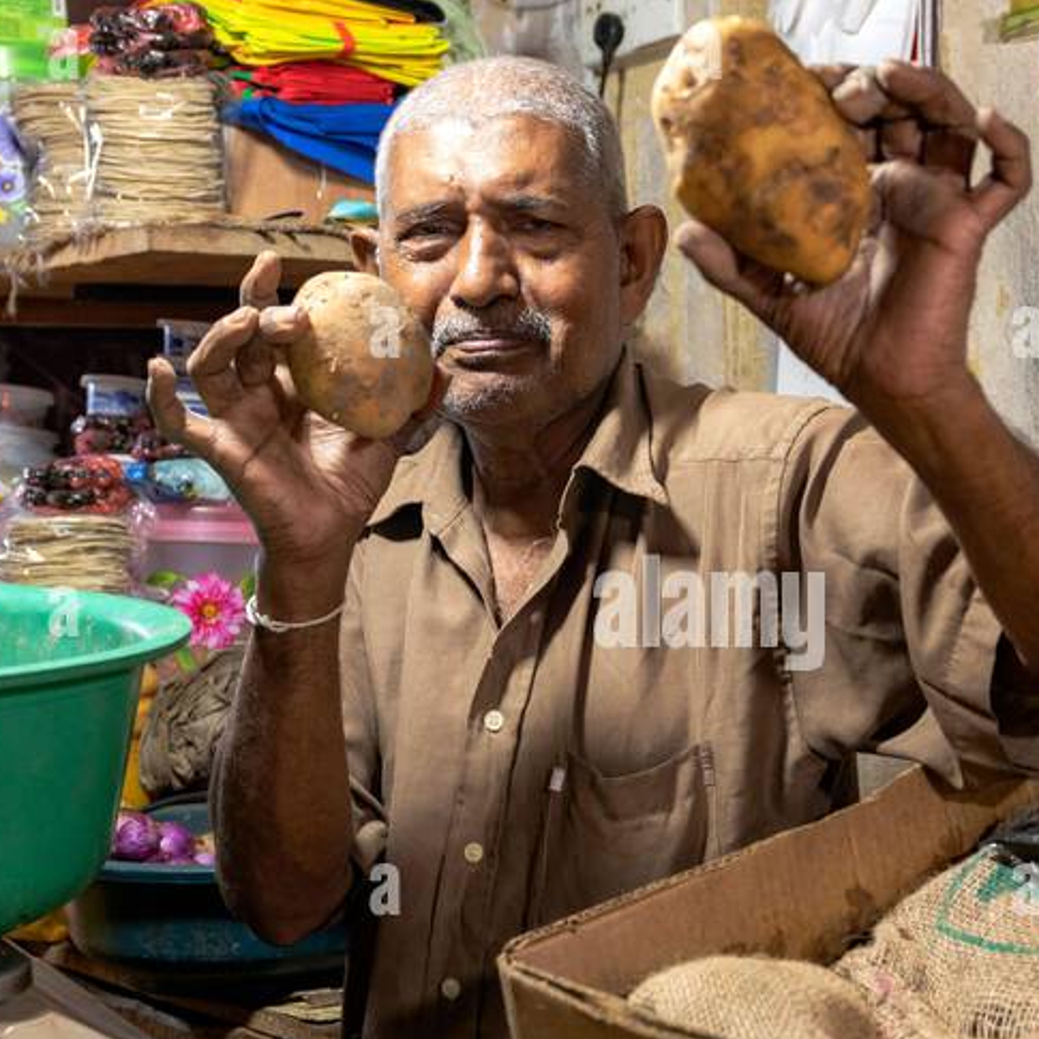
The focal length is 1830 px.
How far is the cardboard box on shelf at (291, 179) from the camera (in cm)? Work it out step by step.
Opposite edges: (224, 136), (369, 201)
Real size ≈ 33.5 cm
Size in pixels = √((369 − 224)² + (201 − 136)²) = 159 px
Distance from the camera = focal length × real size ÷ size in pixels = 1830 × 33.5 ÷ 159 = 385.6 cm
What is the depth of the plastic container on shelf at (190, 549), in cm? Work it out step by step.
Opposite edges: (136, 544), (258, 544)
Real size ≈ 26.6 cm
Size in pixels = 258 − 136 = 122 px
Distance from the camera = focal length × real size ÷ size in pixels = 1830 × 26.6 ÷ 122 = 399.0 cm
